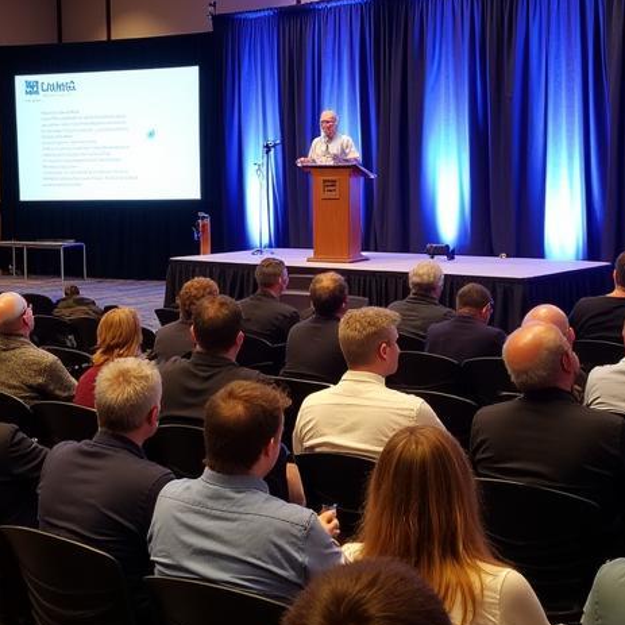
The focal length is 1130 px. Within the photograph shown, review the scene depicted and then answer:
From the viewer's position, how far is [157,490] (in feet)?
9.65

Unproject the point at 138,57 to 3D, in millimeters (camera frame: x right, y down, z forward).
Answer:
(-2190, -3208, 13939)

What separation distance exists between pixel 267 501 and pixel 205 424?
23cm

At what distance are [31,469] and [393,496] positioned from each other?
5.21 feet

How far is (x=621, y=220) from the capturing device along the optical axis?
1053 centimetres

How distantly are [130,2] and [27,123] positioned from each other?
2.12m

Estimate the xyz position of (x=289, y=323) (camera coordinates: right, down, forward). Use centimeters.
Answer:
(-13, 6, 639)

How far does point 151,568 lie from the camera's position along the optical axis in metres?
2.99

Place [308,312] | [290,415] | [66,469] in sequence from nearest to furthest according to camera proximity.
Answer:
1. [66,469]
2. [290,415]
3. [308,312]

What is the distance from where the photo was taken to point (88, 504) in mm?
2951

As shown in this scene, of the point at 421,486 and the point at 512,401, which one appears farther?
the point at 512,401

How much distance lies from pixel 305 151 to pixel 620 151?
3847mm

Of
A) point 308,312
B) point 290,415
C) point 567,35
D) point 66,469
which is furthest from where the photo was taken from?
point 567,35

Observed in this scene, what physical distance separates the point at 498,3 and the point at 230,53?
3643 millimetres

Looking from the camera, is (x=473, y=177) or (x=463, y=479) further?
(x=473, y=177)

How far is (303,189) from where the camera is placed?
1297cm

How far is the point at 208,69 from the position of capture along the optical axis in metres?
13.5

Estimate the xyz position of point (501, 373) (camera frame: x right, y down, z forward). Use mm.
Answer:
(868, 278, 5296)

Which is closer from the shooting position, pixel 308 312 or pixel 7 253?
pixel 308 312

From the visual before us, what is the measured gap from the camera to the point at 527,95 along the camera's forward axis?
1120cm

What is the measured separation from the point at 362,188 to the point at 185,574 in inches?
331

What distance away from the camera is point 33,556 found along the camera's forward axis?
282 cm

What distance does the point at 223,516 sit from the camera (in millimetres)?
2595
